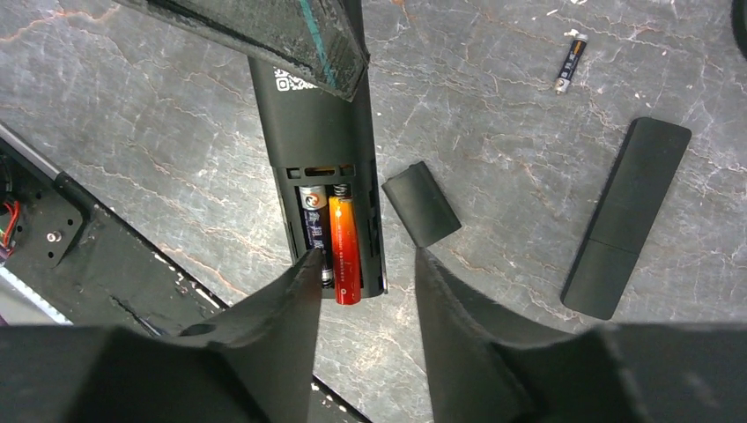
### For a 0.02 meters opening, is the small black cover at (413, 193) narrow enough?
No

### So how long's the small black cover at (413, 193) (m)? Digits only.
0.061

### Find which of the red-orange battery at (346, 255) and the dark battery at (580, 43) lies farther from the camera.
dark battery

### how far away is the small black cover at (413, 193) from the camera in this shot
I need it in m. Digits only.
0.304

